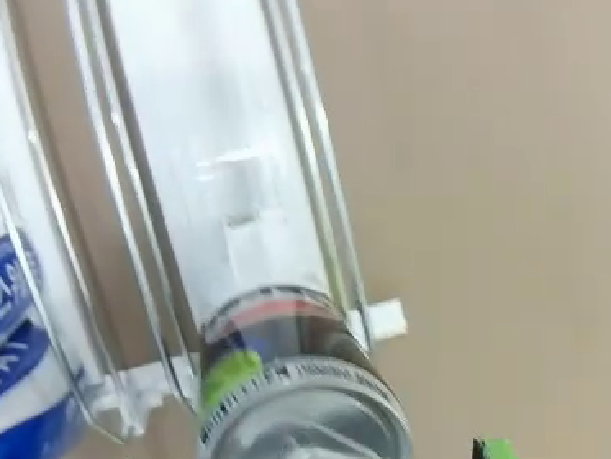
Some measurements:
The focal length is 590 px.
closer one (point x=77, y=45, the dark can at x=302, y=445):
the dark can at x=302, y=445
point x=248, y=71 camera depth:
0.258 meters
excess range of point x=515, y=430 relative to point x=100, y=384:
0.045 meters
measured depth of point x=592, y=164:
0.295 meters
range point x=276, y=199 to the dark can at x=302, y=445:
0.149 meters
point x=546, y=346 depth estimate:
0.307 meters
